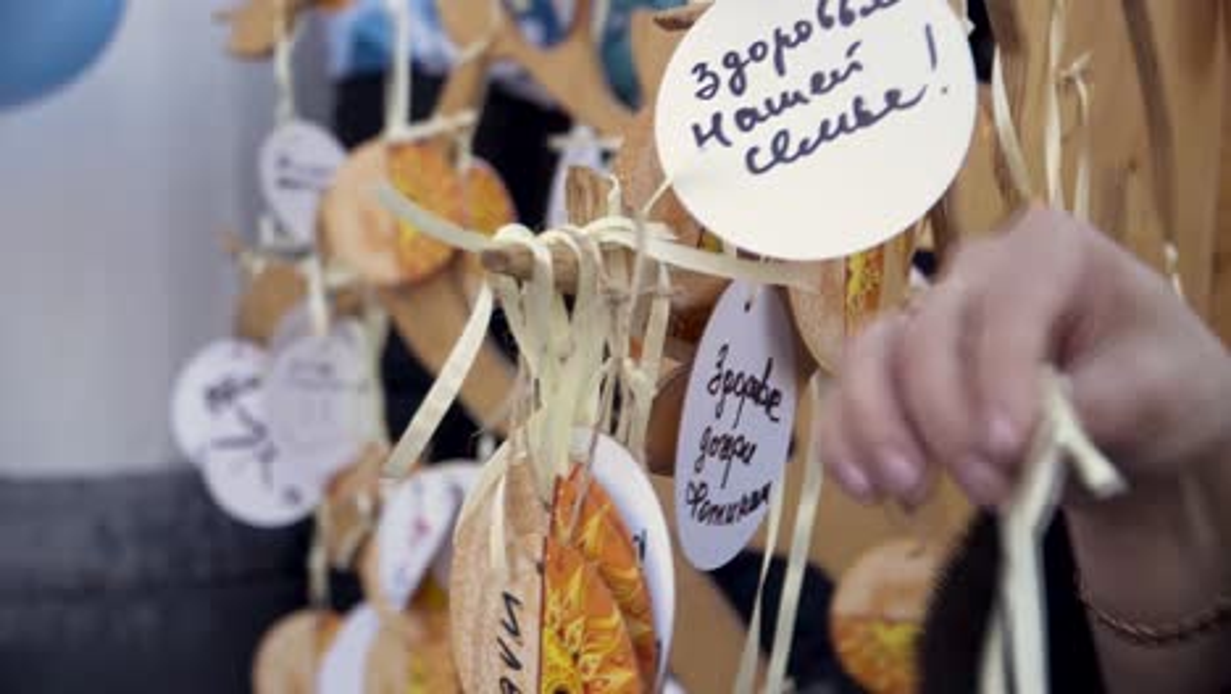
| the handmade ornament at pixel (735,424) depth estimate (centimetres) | 66.2 |
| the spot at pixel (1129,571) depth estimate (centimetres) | 59.1 |
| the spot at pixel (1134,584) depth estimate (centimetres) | 59.4 |
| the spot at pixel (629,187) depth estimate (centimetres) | 66.6 |
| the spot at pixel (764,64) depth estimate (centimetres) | 61.4 |
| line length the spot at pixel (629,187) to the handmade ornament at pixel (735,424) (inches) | 2.8 |
